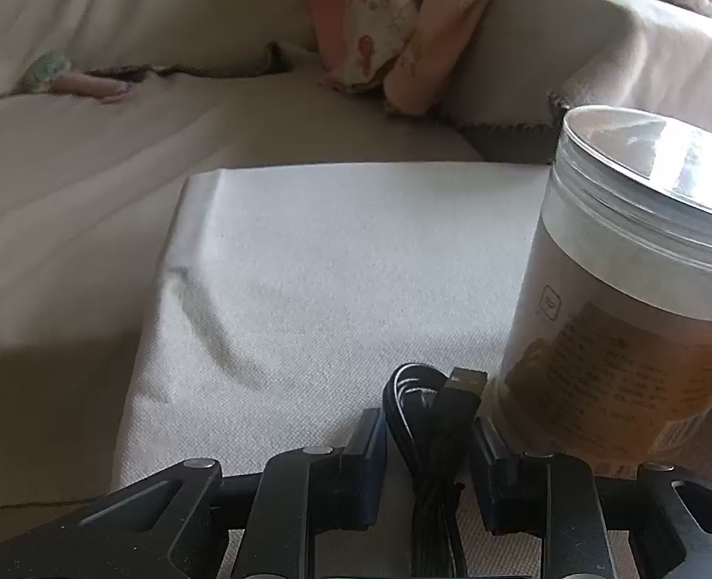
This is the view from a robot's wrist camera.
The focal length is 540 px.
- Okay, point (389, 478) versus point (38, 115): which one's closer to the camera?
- point (389, 478)
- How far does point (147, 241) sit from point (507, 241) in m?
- 0.265 meters
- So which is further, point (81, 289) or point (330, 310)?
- point (81, 289)
